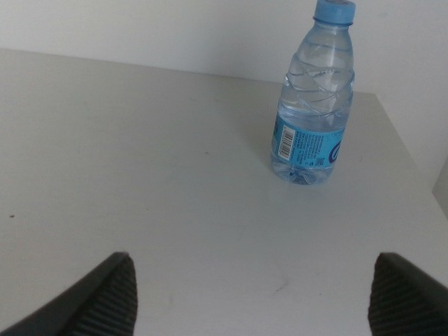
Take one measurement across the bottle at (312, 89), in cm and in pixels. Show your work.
Physical span ≈ 6.2 cm
Opposite edges: (284, 82), (352, 99)
Span in pixels = sqrt((352 - 284)^2 + (99 - 82)^2) = 70 px
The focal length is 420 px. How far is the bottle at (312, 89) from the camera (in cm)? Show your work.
Depth = focal length * physical span / span in pixels = 420 * 6.2 / 70 = 37.2 cm
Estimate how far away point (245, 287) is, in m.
0.306
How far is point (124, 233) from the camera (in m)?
0.338
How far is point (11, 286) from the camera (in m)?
0.285
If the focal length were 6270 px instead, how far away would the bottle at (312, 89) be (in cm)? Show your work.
Depth = focal length * physical span / span in pixels = 6270 * 6.2 / 70 = 555.3 cm
